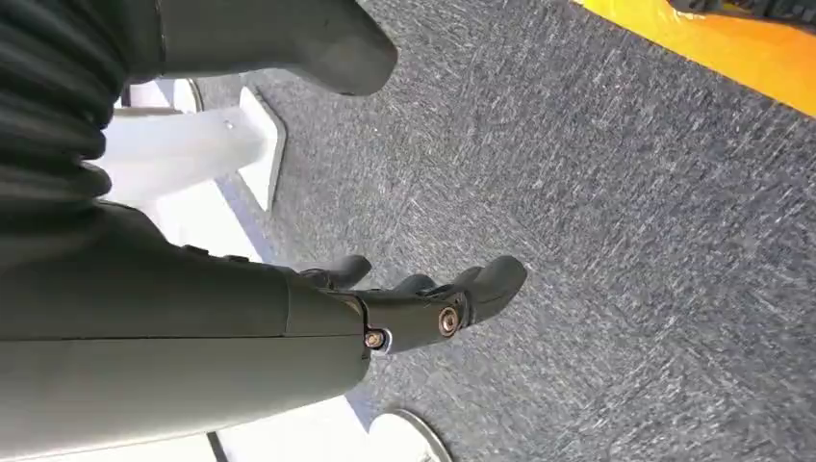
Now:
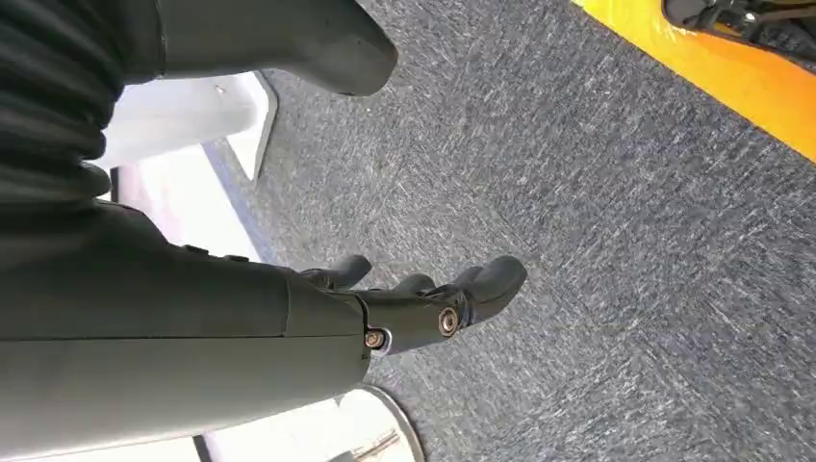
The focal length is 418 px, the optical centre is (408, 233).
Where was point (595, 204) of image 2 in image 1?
[616, 201]
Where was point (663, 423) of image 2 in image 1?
[715, 427]
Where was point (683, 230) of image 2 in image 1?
[714, 218]
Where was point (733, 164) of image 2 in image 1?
[760, 144]
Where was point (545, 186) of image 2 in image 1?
[562, 187]
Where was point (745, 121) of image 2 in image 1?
[767, 99]
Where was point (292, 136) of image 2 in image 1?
[302, 163]
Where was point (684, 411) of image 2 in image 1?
[737, 411]
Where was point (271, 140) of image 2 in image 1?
[282, 169]
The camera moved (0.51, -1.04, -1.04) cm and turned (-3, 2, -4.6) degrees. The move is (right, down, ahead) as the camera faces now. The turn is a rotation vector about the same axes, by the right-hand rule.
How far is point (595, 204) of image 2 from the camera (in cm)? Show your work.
Same point in image 1: (616, 201)
Lens distortion: small
Without the rotation = (616, 201) rotated by (3, -2, 4.6) degrees = (602, 196)
Disparity in y = 196 - 204 = -8 px, too small to triangulate
Depth by eye ~ 55.4 cm
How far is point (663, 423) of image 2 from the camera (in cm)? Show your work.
Same point in image 1: (715, 427)
Lens distortion: small
Without the rotation = (715, 427) rotated by (3, -2, 4.6) degrees = (672, 419)
Disparity in x = 672 - 663 = 9 px, too small to triangulate
Depth by eye ~ 54.2 cm
